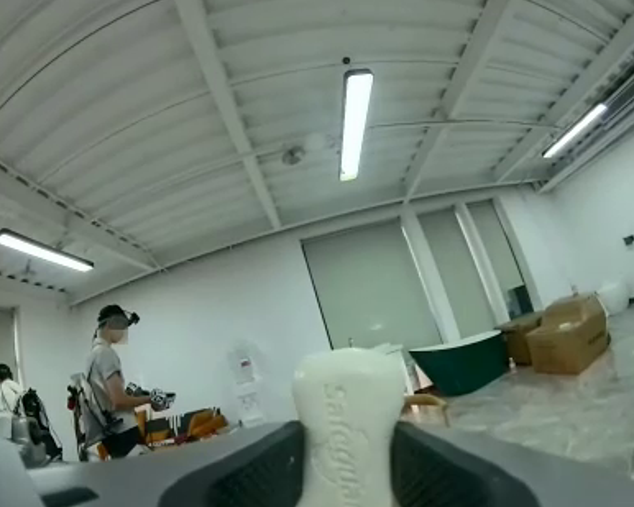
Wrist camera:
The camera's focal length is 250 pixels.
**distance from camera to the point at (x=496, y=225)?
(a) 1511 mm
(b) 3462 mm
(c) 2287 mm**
b

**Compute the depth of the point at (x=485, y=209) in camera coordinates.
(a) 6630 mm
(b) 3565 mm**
b

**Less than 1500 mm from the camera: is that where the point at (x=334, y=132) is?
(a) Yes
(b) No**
b

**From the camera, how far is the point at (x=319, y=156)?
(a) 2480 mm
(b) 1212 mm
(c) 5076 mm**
a

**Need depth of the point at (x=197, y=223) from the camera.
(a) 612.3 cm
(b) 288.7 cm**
b

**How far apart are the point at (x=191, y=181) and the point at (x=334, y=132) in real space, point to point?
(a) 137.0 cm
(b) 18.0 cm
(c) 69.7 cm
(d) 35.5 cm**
a

